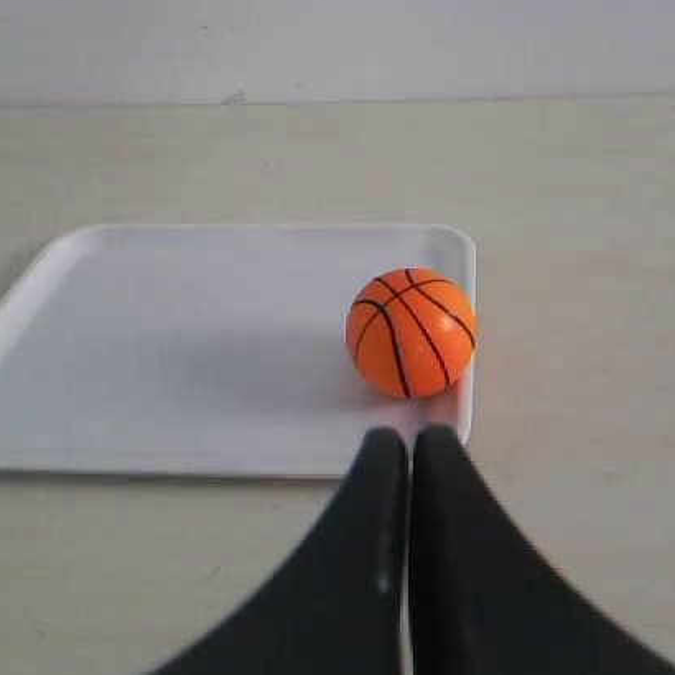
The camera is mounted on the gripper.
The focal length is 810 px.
What left-right shift would put the TCP in line with the white tray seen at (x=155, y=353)?
Estimate: 132mm left.
Please estimate how far the orange ball lies ahead of the gripper tips along its pointing axis.
Estimated 216mm.
If we only count the gripper's forward direction, how far is the white tray from the fingertips?
284mm ahead.
